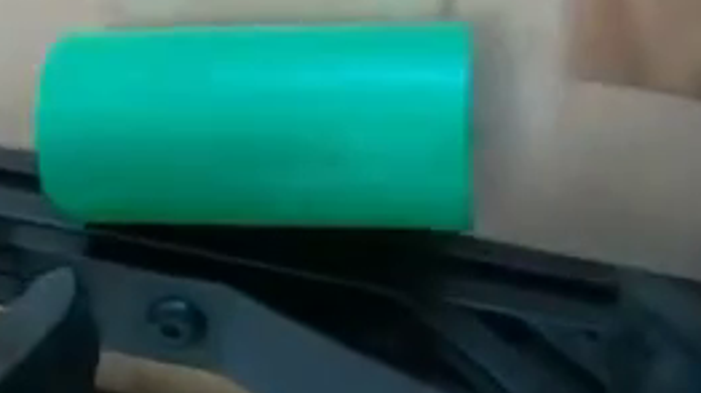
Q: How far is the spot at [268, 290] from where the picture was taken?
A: Looks like 0.137 m.
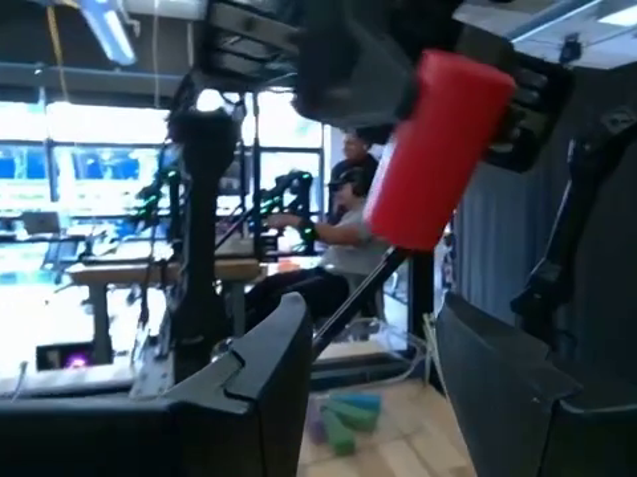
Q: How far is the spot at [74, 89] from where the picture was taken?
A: Looks like 3.787 m.
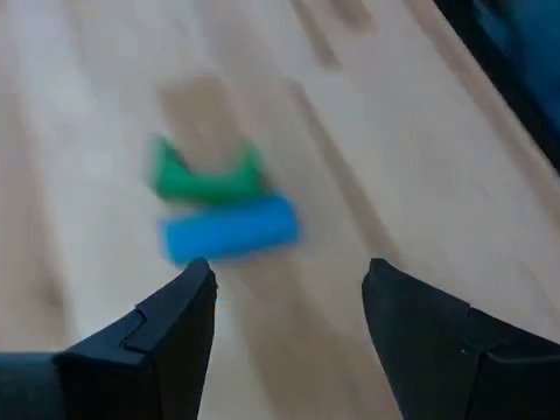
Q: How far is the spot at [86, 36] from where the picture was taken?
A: Looks like 0.275 m.
